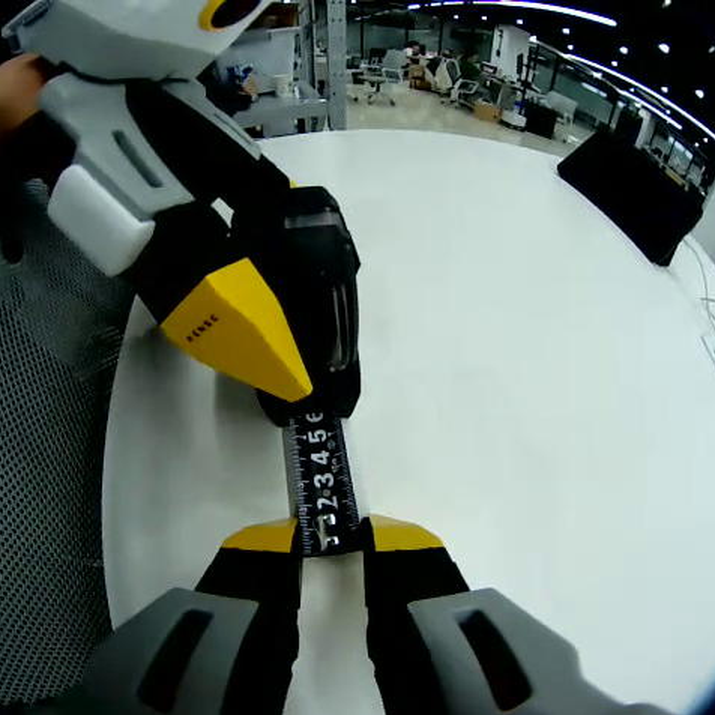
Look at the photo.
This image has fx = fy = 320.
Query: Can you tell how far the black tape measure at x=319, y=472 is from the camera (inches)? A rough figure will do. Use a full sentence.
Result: From where the picture was taken, the black tape measure at x=319, y=472 is about 5 in away.
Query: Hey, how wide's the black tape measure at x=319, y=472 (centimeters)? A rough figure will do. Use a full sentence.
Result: From the image, the width of the black tape measure at x=319, y=472 is estimated at 2 cm.
